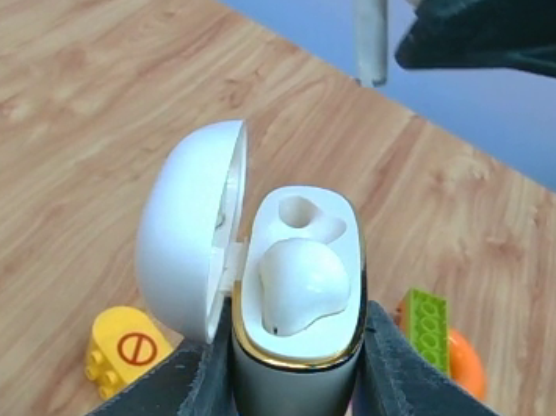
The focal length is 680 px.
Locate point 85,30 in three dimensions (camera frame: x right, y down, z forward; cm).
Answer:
(-19.2, -17.7, 69.0)

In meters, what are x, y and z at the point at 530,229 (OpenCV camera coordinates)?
(0.270, 0.023, 0.714)

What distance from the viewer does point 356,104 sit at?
77.4 centimetres

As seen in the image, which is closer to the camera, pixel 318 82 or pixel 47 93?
pixel 47 93

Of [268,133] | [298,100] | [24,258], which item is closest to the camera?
[24,258]

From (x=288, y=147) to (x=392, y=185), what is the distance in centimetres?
11.1

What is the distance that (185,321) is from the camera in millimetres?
105

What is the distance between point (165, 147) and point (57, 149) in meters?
0.09

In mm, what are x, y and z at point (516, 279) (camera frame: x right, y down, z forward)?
(230, 69, 644)

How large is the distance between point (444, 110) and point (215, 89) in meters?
0.31

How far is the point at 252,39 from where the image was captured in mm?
795

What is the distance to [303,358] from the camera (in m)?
0.10

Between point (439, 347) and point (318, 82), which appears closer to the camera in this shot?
point (439, 347)

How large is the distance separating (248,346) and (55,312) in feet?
1.22

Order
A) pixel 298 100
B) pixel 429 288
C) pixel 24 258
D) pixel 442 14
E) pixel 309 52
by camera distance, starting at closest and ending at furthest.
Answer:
1. pixel 442 14
2. pixel 24 258
3. pixel 429 288
4. pixel 298 100
5. pixel 309 52

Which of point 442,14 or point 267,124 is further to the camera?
point 267,124

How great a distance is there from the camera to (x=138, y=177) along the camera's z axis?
566 millimetres

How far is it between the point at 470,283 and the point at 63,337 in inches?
14.23

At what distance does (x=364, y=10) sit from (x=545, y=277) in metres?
0.60

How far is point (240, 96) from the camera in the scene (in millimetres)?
703

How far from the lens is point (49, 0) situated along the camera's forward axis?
0.71m

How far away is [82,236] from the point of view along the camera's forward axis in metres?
0.50

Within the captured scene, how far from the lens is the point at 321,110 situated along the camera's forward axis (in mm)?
737
